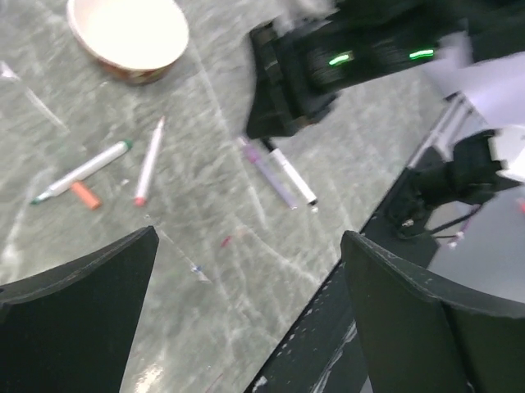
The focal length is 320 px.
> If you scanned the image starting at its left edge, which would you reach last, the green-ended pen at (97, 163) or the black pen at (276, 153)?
the black pen
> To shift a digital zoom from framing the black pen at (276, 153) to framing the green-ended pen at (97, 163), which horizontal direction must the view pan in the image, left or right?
left
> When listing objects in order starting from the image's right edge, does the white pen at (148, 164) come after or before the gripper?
after
